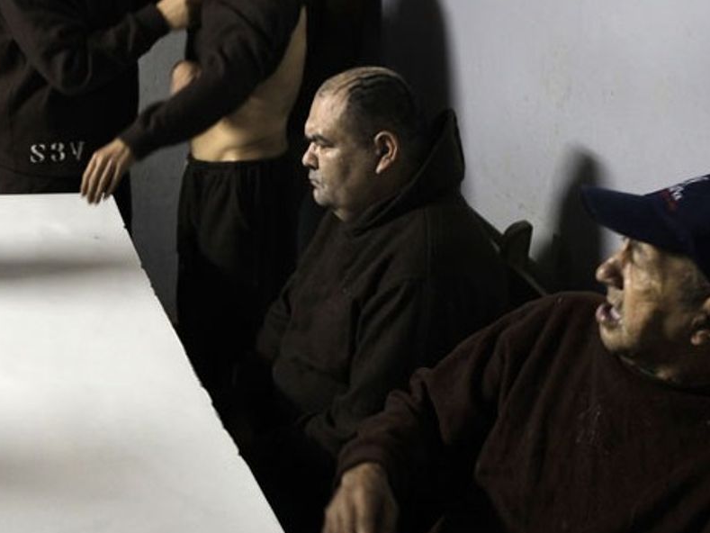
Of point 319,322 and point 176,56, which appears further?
point 176,56

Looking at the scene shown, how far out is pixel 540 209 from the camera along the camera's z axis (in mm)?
1836

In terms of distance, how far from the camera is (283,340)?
1730mm

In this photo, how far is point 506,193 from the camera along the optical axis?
1.96 meters

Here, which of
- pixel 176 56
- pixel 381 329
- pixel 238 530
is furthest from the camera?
pixel 176 56

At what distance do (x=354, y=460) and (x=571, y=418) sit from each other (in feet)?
0.79

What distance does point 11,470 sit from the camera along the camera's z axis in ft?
3.95

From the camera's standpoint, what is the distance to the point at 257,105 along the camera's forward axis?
224cm

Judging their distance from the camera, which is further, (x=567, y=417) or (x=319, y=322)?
(x=319, y=322)

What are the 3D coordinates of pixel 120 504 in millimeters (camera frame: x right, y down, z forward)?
(-216, 218, 1162)

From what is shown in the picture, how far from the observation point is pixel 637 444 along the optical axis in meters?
1.18

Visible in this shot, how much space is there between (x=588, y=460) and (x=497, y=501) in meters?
0.12

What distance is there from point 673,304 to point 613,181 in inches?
20.6

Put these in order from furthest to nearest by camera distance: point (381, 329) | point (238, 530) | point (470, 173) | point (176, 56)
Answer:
1. point (176, 56)
2. point (470, 173)
3. point (381, 329)
4. point (238, 530)

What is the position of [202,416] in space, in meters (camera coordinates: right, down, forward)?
(-0.16, 0.16, 1.34)

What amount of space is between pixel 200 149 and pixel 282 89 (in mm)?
184

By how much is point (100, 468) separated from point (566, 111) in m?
0.85

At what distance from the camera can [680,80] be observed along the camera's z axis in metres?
1.46

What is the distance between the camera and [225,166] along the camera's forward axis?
224cm

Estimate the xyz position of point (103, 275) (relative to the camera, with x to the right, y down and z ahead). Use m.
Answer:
(-0.35, 0.01, 1.73)

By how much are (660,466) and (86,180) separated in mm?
1197

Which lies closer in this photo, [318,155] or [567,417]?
[567,417]

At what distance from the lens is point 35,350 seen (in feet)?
4.83
